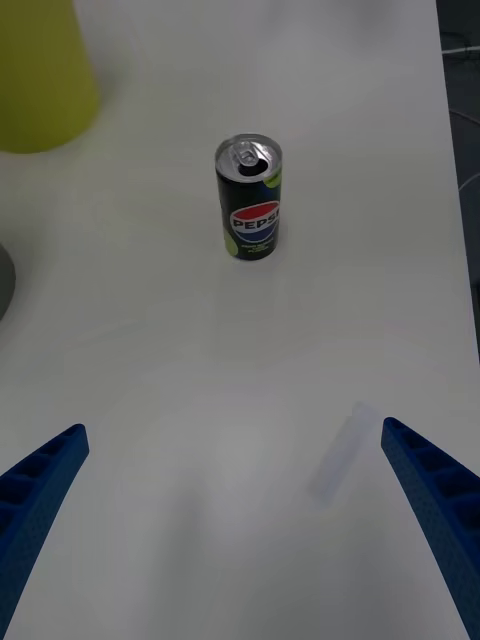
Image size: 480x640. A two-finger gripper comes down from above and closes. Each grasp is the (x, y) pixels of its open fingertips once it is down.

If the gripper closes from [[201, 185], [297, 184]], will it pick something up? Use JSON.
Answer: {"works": true}

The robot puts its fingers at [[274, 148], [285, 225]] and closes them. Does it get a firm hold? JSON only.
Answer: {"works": true}

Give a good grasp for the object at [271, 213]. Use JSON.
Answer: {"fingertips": [[205, 189], [294, 183]]}

